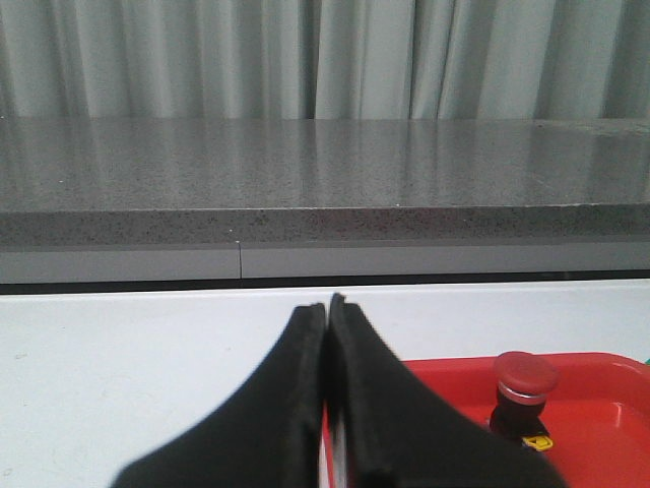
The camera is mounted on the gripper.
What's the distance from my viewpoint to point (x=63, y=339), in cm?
47.3 centimeters.

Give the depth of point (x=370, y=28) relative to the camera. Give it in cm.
97.8 centimeters.

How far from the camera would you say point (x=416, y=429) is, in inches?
2.6 inches.

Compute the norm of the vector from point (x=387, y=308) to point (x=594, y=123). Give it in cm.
77.8 centimeters.

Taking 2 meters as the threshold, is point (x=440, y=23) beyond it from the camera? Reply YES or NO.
NO.

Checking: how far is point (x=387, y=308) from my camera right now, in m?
0.533 meters.

